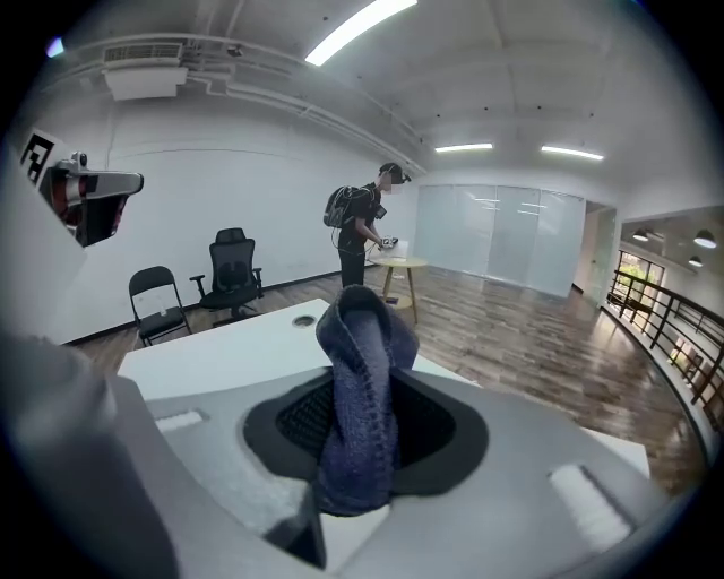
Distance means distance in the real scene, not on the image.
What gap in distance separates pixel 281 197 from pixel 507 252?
171.93 inches

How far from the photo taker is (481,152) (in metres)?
2.796

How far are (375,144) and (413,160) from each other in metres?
1.551

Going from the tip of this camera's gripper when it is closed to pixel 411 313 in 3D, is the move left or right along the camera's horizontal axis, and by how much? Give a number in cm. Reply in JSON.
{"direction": "right", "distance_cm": 48.8}

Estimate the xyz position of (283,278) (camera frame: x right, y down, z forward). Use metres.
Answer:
(-1.329, -0.163, 2.525)

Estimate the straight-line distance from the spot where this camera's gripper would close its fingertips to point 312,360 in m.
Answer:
0.225

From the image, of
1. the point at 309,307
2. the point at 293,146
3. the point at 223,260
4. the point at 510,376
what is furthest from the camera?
the point at 293,146

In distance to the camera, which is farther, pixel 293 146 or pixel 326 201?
pixel 326 201

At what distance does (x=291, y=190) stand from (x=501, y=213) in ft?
13.275

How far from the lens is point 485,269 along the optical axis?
11.345 feet

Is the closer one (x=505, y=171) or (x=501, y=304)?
(x=501, y=304)

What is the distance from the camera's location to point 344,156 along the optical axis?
2.587 m

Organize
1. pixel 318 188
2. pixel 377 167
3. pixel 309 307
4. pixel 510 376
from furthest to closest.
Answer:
1. pixel 377 167
2. pixel 318 188
3. pixel 510 376
4. pixel 309 307

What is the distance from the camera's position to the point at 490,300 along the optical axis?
91.61 inches

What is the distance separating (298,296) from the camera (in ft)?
7.409

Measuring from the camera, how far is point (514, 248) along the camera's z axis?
9.678 ft

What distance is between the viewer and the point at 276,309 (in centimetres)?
189.7

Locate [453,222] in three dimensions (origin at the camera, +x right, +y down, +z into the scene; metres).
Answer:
(2.017, -1.596, 3.696)

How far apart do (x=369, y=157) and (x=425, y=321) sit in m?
3.272

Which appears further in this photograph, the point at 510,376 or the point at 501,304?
the point at 501,304

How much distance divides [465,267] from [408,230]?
5.553ft

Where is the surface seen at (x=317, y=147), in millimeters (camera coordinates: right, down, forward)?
(-806, -2243, 2203)

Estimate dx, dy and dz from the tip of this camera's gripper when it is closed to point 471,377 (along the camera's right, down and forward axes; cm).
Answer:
(74.5, 57.9, 94.0)

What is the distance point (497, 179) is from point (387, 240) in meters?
3.486

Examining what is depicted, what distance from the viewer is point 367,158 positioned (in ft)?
9.628

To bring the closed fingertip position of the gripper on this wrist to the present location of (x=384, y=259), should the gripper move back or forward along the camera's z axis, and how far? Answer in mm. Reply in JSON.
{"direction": "forward", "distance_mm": 1387}

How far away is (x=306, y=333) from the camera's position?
37.1 centimetres
